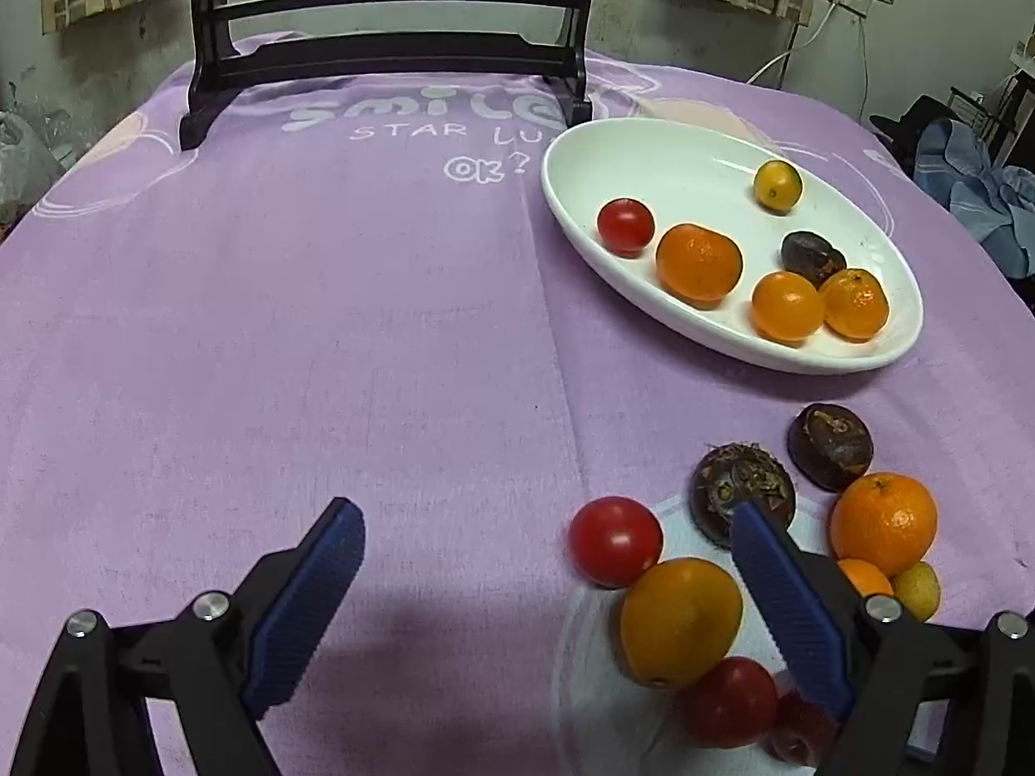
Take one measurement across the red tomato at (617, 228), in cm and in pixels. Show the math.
Actual span ≈ 3.0 cm
Edges: (597, 228), (654, 228)
Span in pixels = 654 - 597 = 57 px
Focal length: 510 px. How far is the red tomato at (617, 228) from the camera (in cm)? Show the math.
Distance = focal length × actual span / span in pixels = 510 × 3.0 / 57 = 26.8 cm
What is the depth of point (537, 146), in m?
0.346
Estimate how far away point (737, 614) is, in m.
0.131
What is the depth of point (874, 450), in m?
0.214
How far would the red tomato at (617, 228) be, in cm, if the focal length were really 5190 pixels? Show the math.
Distance = focal length × actual span / span in pixels = 5190 × 3.0 / 57 = 273.2 cm
